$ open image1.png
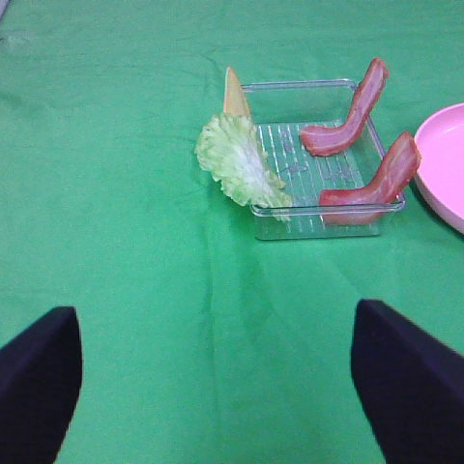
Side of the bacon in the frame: right.
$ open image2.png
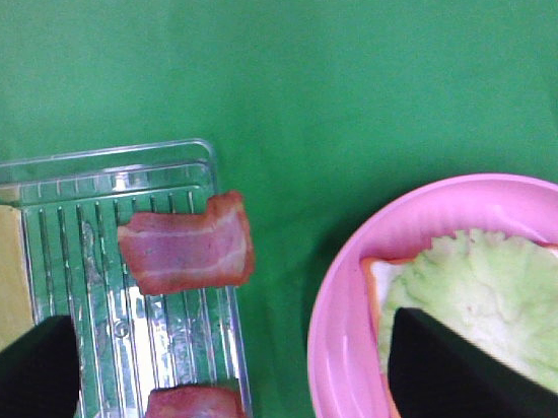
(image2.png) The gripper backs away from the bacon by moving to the right.
